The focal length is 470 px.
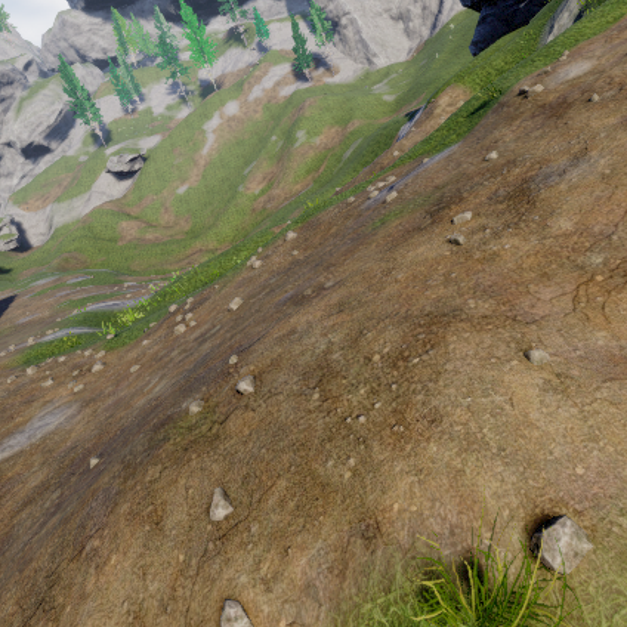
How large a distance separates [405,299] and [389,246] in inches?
76.7

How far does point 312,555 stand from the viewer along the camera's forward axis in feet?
11.3

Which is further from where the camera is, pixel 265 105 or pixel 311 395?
pixel 265 105

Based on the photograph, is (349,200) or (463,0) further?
(463,0)

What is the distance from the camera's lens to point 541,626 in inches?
114

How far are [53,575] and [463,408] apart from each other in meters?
4.16

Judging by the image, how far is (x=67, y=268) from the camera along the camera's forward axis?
54.5 meters

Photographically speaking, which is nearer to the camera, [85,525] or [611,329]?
[611,329]

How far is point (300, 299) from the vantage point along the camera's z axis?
7.01 m

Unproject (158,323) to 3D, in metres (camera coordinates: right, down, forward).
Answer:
(-4.19, 0.17, 13.28)

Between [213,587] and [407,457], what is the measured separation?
5.35 ft

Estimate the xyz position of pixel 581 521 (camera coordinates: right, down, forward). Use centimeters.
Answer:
(166, 126, 304)

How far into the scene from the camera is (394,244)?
270 inches

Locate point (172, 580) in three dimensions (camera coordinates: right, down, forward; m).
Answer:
(-1.04, 1.94, 3.89)

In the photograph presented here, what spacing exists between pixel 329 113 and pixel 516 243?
64.6 metres

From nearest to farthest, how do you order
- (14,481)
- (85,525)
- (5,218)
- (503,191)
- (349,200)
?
1. (85,525)
2. (503,191)
3. (14,481)
4. (349,200)
5. (5,218)

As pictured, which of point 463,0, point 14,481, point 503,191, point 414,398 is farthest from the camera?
point 463,0

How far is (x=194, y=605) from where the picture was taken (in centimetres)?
369

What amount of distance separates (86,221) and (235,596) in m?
71.6

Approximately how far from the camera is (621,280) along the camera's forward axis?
14.1ft

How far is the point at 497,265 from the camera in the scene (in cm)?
511

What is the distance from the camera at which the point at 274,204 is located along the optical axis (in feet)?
187

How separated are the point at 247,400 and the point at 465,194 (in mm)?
4652
